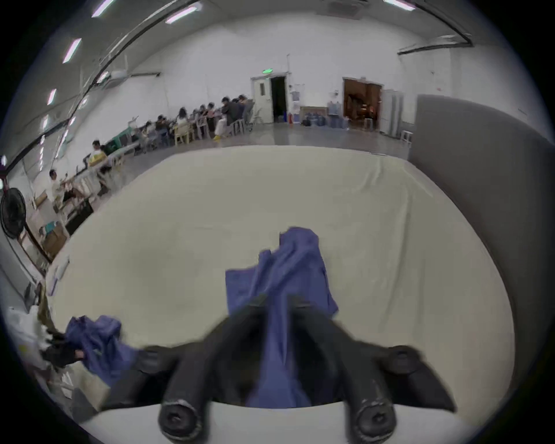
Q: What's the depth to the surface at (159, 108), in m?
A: 5.469 m.
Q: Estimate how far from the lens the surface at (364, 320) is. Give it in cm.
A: 22.2 cm.
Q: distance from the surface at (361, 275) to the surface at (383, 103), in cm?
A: 708.0 cm.
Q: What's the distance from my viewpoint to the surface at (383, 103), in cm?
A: 421.5 cm.
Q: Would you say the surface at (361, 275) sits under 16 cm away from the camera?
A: Nope.
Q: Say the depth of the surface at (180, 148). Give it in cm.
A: 396.9 cm.
